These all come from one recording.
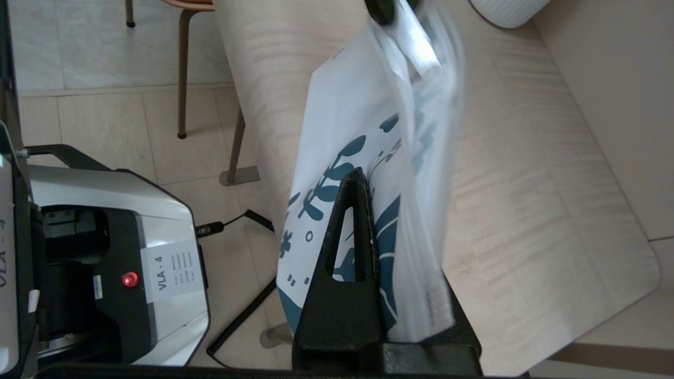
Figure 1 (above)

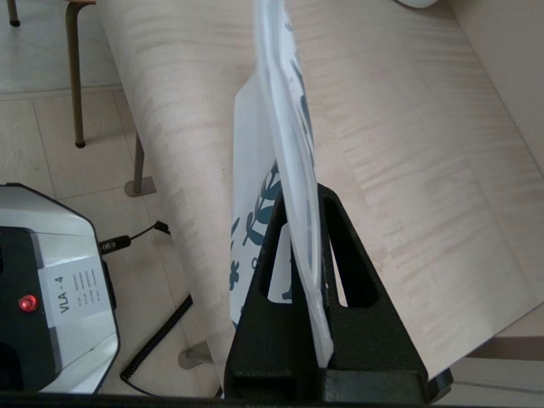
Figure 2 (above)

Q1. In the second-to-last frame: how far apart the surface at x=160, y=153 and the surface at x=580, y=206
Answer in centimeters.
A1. I'd say 98.3 cm.

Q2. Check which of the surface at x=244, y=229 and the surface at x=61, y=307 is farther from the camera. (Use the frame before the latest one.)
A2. The surface at x=244, y=229 is the more distant one.

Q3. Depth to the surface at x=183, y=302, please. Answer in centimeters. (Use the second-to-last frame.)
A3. It's roughly 63.0 cm from the lens.

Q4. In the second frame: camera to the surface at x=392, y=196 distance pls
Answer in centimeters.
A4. 29.1 cm or so.

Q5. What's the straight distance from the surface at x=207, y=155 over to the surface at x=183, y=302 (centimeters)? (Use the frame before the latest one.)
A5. 49.6 cm

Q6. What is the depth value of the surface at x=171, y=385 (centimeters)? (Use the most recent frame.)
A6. Depth: 85.5 cm.

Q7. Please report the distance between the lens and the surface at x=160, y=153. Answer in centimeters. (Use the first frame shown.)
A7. Close to 96.3 cm.

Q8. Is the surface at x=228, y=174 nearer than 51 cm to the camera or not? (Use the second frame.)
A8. yes

